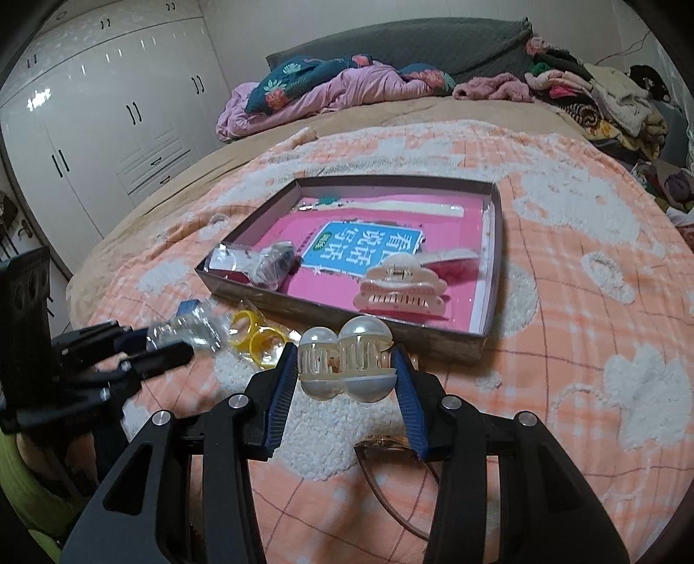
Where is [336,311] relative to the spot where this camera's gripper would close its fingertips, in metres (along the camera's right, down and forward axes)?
(-0.007, -0.018, 0.059)

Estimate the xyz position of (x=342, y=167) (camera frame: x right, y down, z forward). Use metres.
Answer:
(-0.004, -0.229, 0.483)

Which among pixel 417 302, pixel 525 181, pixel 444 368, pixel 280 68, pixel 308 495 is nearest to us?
pixel 308 495

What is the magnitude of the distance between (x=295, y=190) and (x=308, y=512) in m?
0.417

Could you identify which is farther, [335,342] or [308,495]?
[308,495]

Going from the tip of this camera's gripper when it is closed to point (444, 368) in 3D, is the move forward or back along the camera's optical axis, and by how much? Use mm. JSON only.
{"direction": "forward", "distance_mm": 47}

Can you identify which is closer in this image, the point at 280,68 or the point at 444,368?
the point at 444,368

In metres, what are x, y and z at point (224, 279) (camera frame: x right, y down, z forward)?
(-0.121, -0.006, 0.249)

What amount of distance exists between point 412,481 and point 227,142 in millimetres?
1911

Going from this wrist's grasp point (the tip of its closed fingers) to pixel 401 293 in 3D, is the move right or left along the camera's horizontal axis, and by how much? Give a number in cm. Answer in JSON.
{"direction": "right", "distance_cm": 4.1}

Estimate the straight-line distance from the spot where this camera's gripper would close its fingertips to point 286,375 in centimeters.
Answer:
4.0

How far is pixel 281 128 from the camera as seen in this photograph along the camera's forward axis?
1.258m

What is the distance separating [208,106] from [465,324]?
3.041 meters

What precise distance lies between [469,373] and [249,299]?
0.206m

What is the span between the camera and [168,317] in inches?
11.54

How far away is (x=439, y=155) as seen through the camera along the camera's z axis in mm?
454

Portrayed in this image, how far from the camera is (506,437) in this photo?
6.2cm

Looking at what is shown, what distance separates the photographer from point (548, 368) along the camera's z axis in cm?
14.3

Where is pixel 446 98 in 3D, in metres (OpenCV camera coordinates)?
(0.529, -0.971, 1.058)

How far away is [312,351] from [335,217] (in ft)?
0.860

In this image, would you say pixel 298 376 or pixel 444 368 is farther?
pixel 444 368

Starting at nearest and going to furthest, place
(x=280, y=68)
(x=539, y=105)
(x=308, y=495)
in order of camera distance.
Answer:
(x=308, y=495), (x=539, y=105), (x=280, y=68)

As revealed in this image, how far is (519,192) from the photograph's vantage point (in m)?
0.308

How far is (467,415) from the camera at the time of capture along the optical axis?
69mm

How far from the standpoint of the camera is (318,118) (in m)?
1.187

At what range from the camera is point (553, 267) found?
0.200 m

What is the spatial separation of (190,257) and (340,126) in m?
0.777
